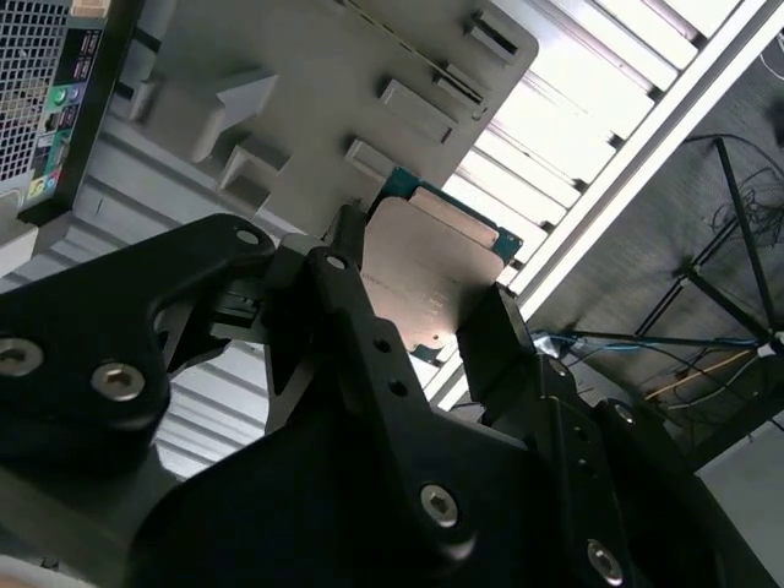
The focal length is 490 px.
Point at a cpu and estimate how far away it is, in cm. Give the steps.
Position in the image: (431, 271)
Edge pixels: (365, 232), (474, 300)
Size in pixels = √((474 − 365)² + (300 − 232)²) = 128 px
Real size ≈ 3.9 cm
Depth = focal length × real size / size in pixels = 490 × 3.9 / 128 = 14.9 cm
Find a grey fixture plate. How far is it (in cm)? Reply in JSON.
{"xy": [306, 74], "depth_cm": 33.3}
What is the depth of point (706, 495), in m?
0.094
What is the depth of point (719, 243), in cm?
124.7
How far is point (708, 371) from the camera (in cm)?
146.0
